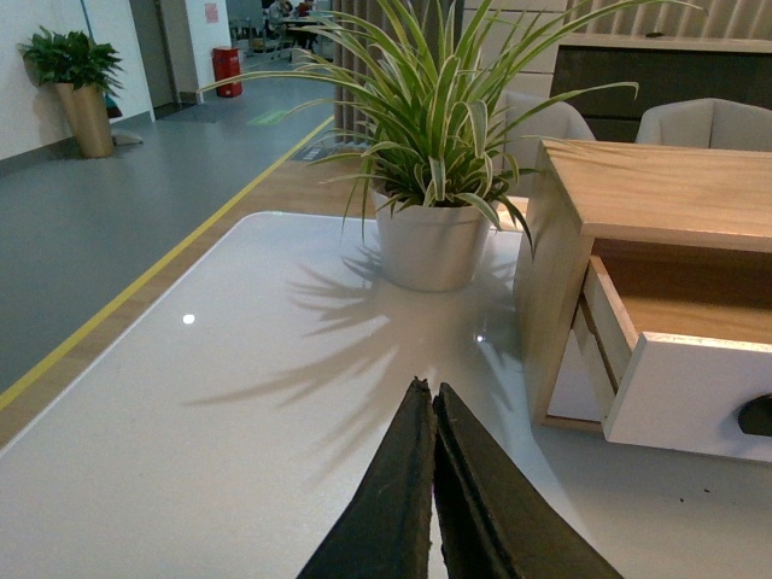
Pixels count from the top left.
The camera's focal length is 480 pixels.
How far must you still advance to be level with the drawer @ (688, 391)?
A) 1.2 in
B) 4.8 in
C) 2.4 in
B) 4.8 in
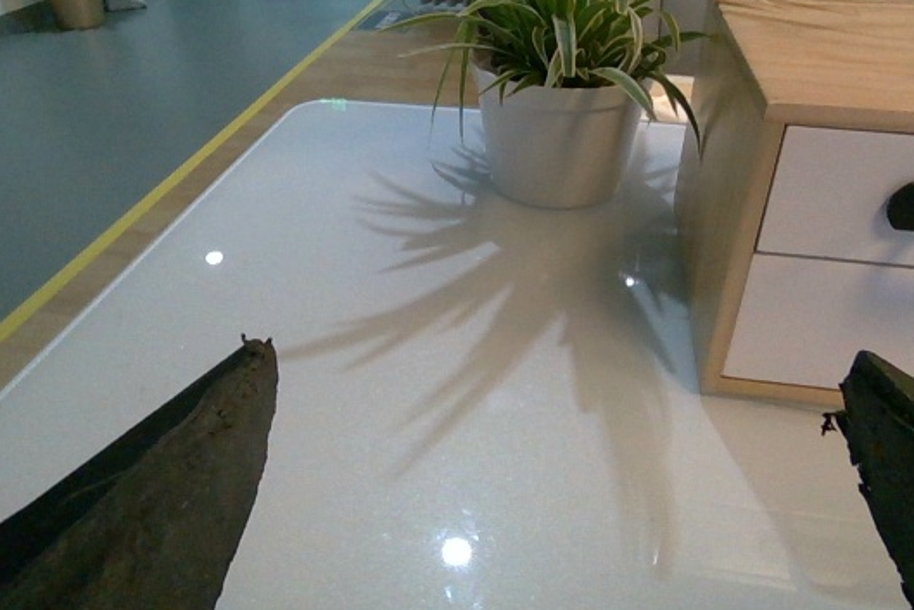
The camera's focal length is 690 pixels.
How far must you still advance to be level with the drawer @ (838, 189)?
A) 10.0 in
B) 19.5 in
A) 10.0 in
